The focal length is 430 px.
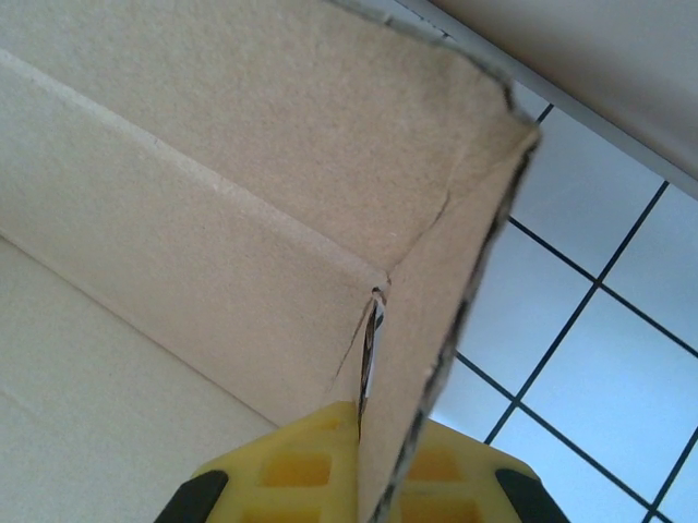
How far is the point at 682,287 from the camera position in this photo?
0.957 feet

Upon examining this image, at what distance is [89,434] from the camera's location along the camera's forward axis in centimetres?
27.0

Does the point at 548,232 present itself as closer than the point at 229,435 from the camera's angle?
No

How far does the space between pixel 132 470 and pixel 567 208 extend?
0.34 meters

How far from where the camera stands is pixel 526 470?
0.06m

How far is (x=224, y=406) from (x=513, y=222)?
231 millimetres

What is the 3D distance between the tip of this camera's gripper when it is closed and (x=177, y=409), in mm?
219

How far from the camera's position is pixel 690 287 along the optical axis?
0.29m

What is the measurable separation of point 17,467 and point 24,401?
0.04 meters

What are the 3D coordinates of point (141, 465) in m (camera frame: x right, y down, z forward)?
(-0.129, 0.124, 0.265)

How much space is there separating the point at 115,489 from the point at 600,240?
0.36 m

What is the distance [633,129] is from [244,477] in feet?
1.21

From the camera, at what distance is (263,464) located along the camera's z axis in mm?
67

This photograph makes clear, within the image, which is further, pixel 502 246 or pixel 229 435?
pixel 502 246

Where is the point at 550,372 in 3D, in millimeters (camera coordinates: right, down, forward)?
(131, 69, 279)

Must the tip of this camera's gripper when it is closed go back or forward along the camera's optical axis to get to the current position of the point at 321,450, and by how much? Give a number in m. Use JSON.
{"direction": "back", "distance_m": 0.023}

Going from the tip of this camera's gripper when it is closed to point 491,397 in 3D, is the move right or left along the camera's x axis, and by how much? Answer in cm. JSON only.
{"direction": "right", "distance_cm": 8.9}

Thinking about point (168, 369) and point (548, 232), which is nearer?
point (168, 369)

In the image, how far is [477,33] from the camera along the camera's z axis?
0.34 m

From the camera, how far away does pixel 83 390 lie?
0.906ft

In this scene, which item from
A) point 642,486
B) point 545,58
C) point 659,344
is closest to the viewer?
point 642,486

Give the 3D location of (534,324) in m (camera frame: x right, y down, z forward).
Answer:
(0.124, 0.039, 0.286)

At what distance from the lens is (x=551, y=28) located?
31.3 cm

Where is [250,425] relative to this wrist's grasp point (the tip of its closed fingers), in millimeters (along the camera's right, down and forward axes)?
(-64, 66, 176)

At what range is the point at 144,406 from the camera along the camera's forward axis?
0.27 metres

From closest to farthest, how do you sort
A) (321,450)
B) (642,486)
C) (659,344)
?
(321,450) < (642,486) < (659,344)

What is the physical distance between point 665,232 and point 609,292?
0.208 ft
